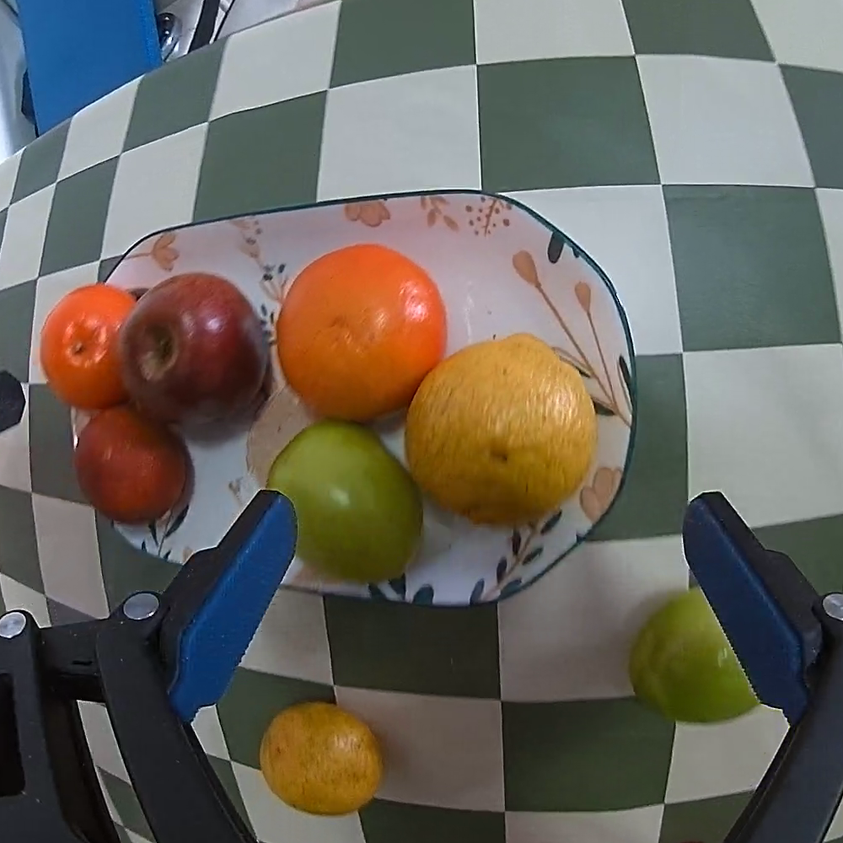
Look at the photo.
**Question:** If a robot that mixes up left and right were told to grab the one on the left in this view, which of the dimpled yellow citrus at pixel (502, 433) or the orange fruit at pixel (362, 315) would it grab?
**Answer:** the dimpled yellow citrus

**Question:** If this photo were rotated a full 360 degrees, would the green fruit at pixel (357, 505) end up to the right or left of the dimpled yellow citrus?
**Answer:** left

